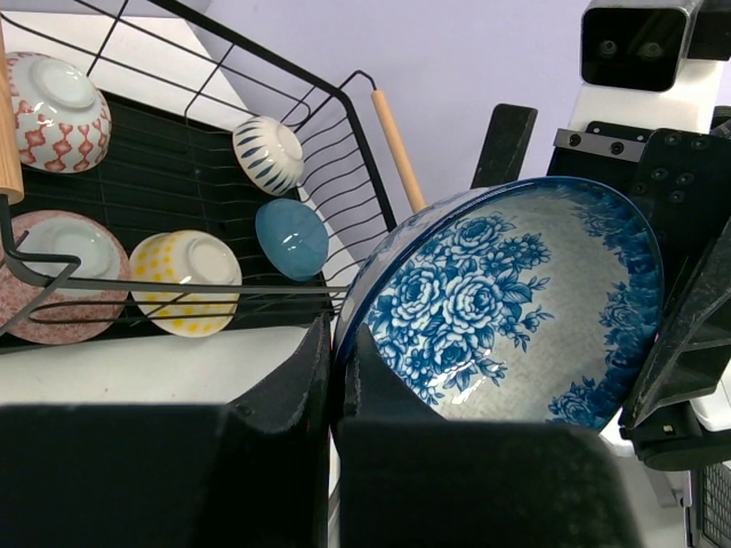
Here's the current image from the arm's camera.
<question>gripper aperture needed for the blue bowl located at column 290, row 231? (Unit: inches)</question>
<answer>About 4 in.</answer>
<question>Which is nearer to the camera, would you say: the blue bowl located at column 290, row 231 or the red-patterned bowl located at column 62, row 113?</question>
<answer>The red-patterned bowl.</answer>
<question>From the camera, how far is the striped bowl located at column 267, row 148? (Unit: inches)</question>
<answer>About 23 in.</answer>
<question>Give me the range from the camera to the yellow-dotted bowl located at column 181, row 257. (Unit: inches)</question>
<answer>About 17 in.</answer>
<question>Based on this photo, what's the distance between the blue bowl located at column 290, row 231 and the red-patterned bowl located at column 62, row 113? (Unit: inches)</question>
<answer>About 10 in.</answer>
